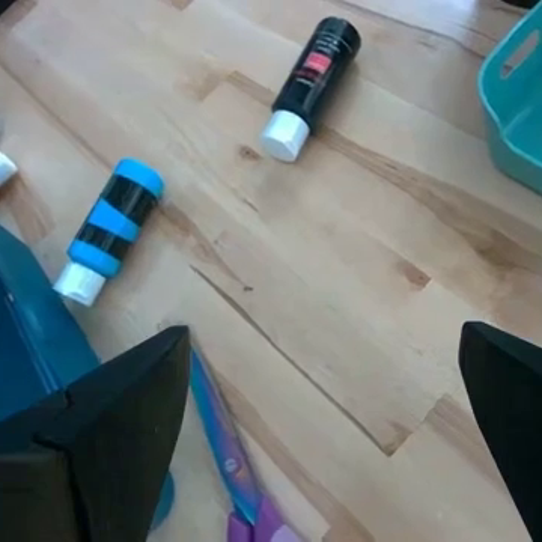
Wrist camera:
Q1. If I poke the right side of the black bottle located at (333, 45), as seen in the image, does it move closer to the purple scissors?
A1. yes

Q2. Drawing a vertical line through the purple scissors, how many of the black bottle located at (333, 45) and the purple scissors lie strictly to its right in the picture: none or one?
A2. one

